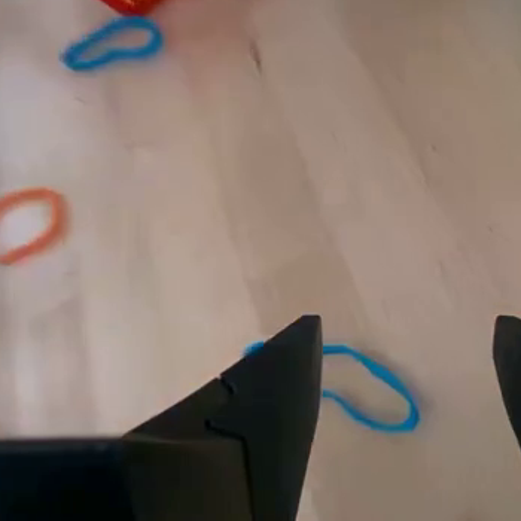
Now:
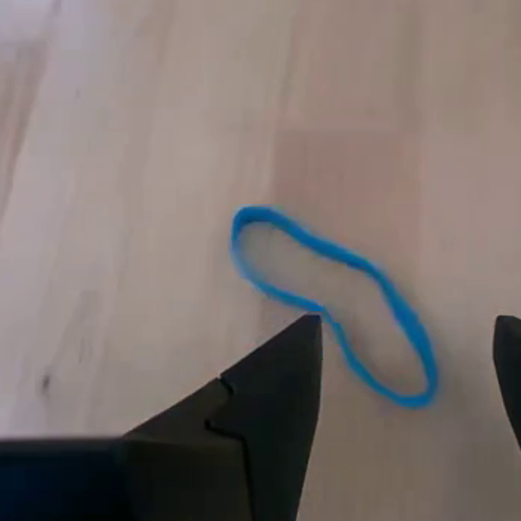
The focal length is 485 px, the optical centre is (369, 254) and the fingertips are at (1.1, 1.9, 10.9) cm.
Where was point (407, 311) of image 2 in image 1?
[378, 367]
